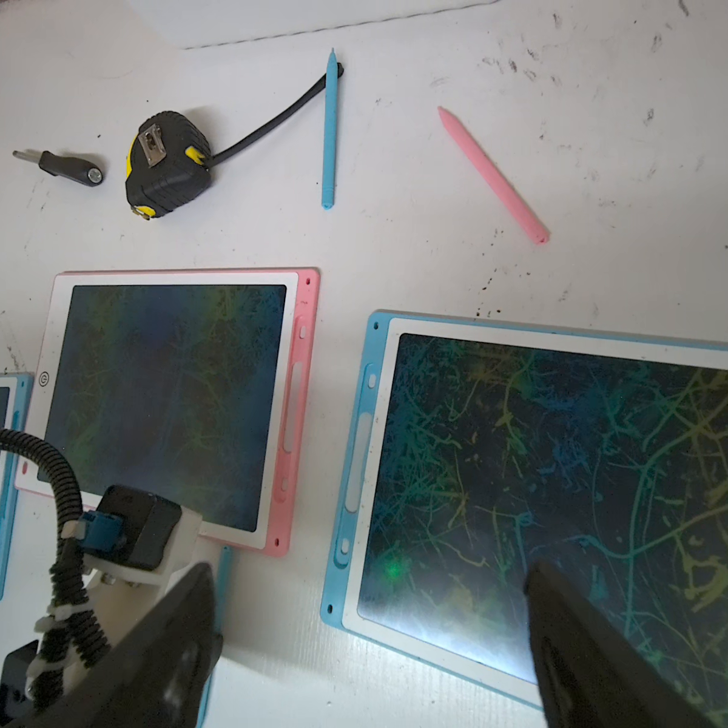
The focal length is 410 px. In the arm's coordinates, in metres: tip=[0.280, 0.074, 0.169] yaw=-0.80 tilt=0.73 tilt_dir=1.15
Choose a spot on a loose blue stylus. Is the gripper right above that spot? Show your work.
Loose blue stylus: at (327, 131)
Where the gripper would land: (447, 507)
Error right in the image ≈ -0.080 m
Error up in the image ≈ 0.249 m
Image right, in the arm's axes = (cos(yaw), sin(yaw)) = (cos(-0.80), sin(-0.80)) = (0.697, -0.717)
Image up, in the arm's axes = (-sin(yaw), cos(yaw)) = (0.717, 0.697)
Move = error right × image right + error up × image up = -0.080 × (0.697, -0.717) + 0.249 × (0.717, 0.697) = (0.123, 0.231) m
Target = tip + move = (0.280, 0.074) + (0.123, 0.231) = (0.403, 0.305) m
Length of the move = √(0.123² + 0.231²) = 0.262 m
Lined up (within 0.02 m)? 0.262 ≥ 0.02, so no
